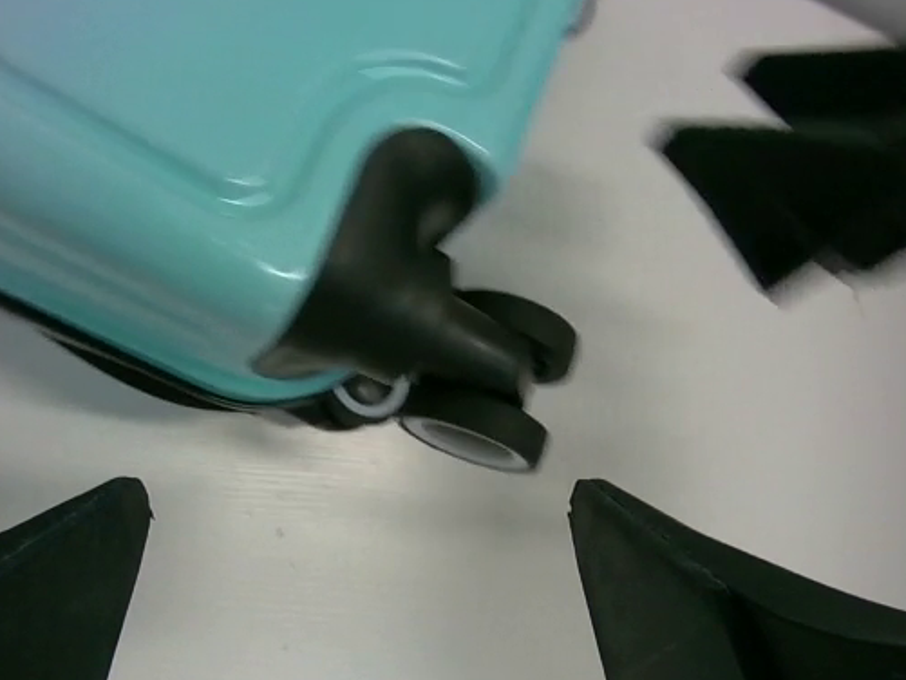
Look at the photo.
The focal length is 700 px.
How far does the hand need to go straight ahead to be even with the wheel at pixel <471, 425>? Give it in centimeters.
5.5 centimetres

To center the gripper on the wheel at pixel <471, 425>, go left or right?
right

